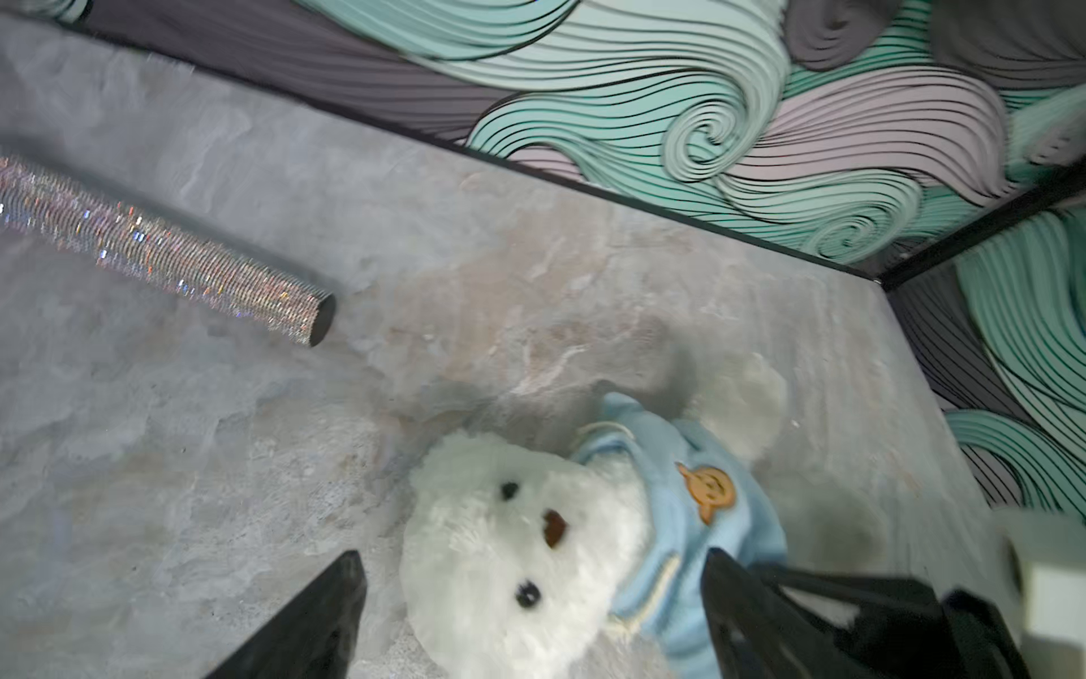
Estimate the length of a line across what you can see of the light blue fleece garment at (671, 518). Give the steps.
Physical size ~ 12.6 cm
Edge pixels: (618, 617), (715, 439)
Apparent size = sqrt((715 - 618)**2 + (617 - 439)**2) = 203 px
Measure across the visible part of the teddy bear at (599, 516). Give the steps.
Physical size ~ 22.5 cm
Edge pixels: (409, 517), (777, 516)
Apparent size = sqrt((777 - 409)**2 + (517 - 516)**2) = 368 px
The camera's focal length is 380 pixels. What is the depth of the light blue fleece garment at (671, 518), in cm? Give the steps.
Depth = focal length * physical size / apparent size = 380 * 12.6 / 203 = 23.6 cm
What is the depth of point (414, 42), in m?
0.36
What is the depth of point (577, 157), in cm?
47.3
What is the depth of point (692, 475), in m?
0.24
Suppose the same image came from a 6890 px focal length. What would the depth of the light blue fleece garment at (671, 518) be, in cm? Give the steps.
Depth = focal length * physical size / apparent size = 6890 * 12.6 / 203 = 427.7 cm
